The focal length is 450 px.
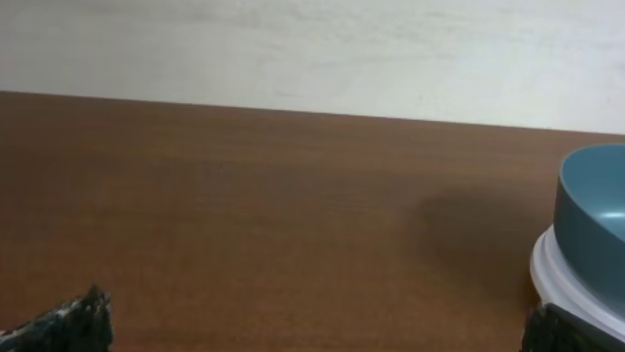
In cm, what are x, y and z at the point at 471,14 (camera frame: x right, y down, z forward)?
(20.2, -20.5, 55.4)

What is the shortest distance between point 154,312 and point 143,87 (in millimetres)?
396

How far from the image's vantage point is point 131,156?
49.6 centimetres

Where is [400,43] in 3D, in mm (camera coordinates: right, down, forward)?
(115, -173, 576)

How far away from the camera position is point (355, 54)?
58.6 cm

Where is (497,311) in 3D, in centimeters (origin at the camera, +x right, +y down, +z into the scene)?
(13.9, 10.1, 33.1)

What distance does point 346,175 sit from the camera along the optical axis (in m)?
0.488

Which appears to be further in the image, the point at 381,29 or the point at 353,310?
the point at 381,29

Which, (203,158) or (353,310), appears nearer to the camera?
(353,310)

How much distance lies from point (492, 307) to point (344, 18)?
0.389 meters

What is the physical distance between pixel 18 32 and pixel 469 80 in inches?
23.70

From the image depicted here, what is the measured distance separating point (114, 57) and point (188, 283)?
39.4cm

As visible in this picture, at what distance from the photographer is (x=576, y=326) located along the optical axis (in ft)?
0.268

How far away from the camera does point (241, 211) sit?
0.420 metres

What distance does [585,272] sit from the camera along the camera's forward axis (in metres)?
0.283

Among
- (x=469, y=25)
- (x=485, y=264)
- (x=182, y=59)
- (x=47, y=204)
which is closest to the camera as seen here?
(x=485, y=264)

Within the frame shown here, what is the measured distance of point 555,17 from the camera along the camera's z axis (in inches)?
21.71

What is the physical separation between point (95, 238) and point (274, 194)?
163 mm

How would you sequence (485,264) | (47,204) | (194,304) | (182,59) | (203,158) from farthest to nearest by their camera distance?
(182,59)
(203,158)
(47,204)
(485,264)
(194,304)

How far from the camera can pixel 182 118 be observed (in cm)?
58.4

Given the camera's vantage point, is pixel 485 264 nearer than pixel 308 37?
Yes

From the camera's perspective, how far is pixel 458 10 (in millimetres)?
552

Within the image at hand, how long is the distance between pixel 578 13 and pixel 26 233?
65.3 centimetres
